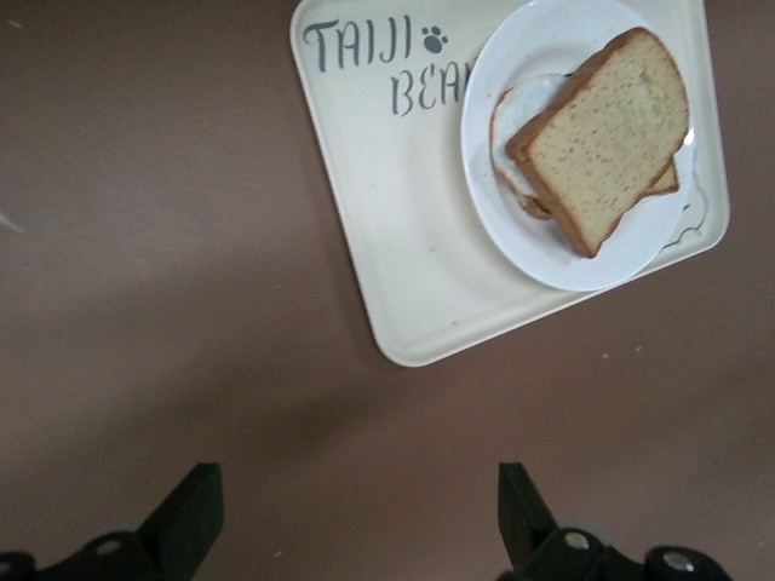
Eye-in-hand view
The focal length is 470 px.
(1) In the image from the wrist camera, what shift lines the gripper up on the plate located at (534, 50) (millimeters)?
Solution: 116 mm right, then 227 mm up
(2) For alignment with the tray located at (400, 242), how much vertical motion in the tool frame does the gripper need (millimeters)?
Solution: 85 mm up
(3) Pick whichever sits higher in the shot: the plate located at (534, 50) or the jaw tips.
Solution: the plate located at (534, 50)
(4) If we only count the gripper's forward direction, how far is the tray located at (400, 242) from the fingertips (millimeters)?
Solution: 193 mm
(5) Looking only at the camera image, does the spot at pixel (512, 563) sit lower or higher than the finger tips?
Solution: lower
